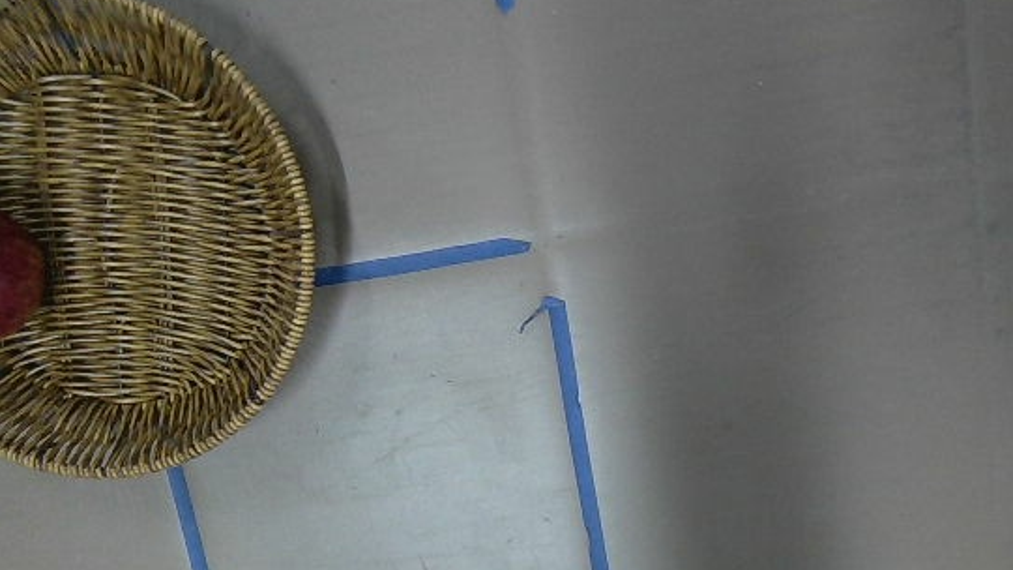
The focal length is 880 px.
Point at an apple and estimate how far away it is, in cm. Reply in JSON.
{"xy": [21, 257], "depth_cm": 44.5}
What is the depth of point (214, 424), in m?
0.470
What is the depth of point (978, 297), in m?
0.486
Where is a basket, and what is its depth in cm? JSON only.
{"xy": [150, 167], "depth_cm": 46.7}
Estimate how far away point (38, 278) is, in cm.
46.0
